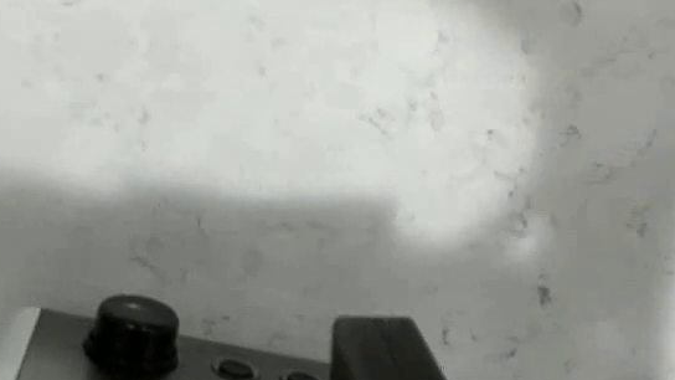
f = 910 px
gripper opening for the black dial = 27 mm
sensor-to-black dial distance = 272 mm
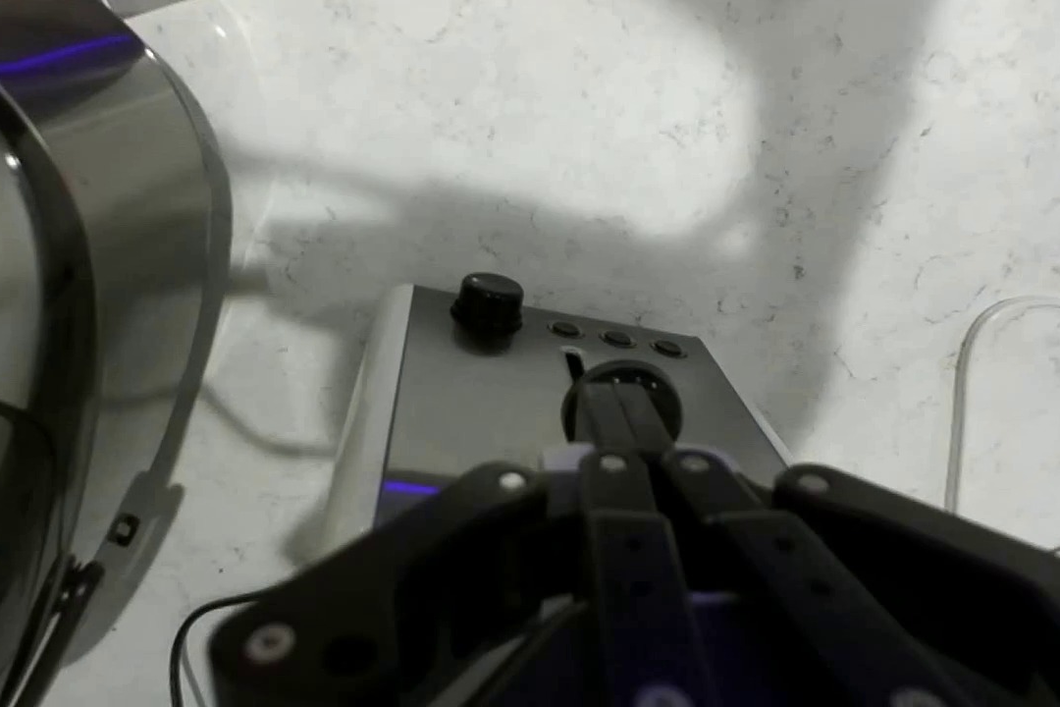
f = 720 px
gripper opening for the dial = 26 mm
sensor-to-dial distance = 279 mm
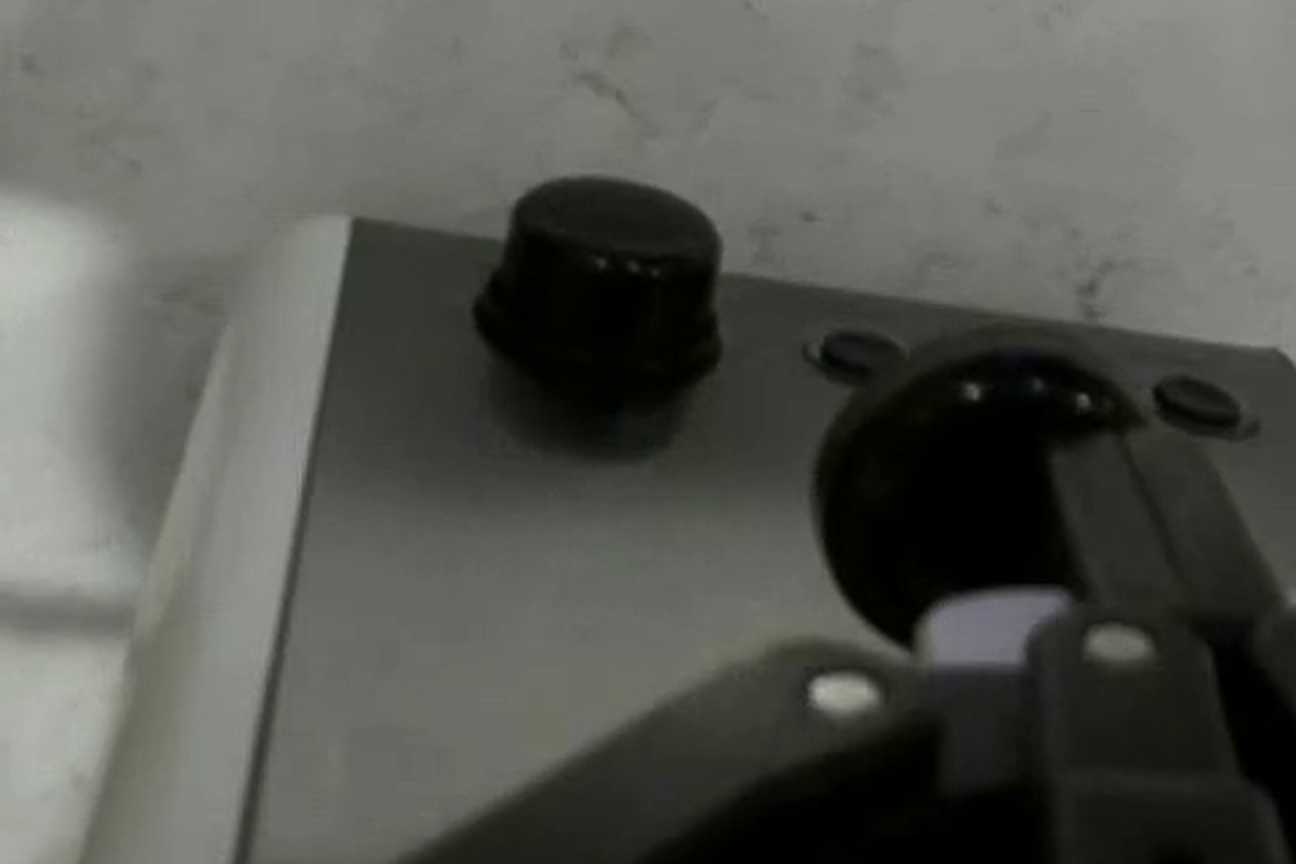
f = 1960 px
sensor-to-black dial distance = 226 mm
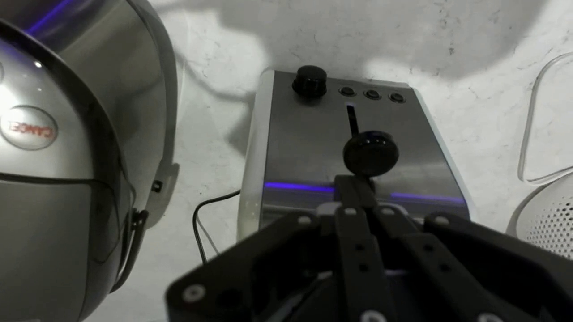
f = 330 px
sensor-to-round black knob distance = 191 mm
